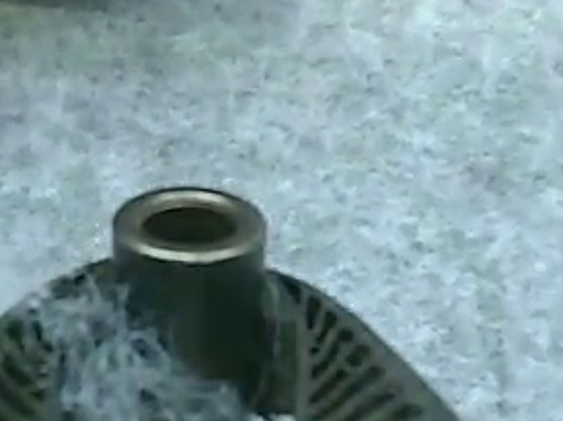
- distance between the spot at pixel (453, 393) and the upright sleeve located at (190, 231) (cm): 7.8
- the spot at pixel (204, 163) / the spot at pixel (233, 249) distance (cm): 6.9
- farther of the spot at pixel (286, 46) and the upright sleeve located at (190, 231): spot at pixel (286, 46)
